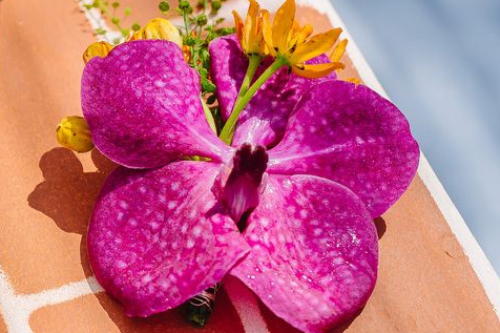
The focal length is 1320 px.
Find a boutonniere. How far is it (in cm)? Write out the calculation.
Pixel: (236, 164)
Endpoints: (85, 50), (375, 268)
Apparent size = √((375 - 85)² + (268 - 50)²) = 363 px
True size ≈ 8.4 cm
Distance from the camera = focal length × true size / apparent size = 1320 × 8.4 / 363 = 30.5 cm
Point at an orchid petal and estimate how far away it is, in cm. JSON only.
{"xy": [310, 252], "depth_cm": 29.7}
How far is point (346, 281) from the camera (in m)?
0.296
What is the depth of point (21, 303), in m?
0.311
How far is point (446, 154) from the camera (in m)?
0.406
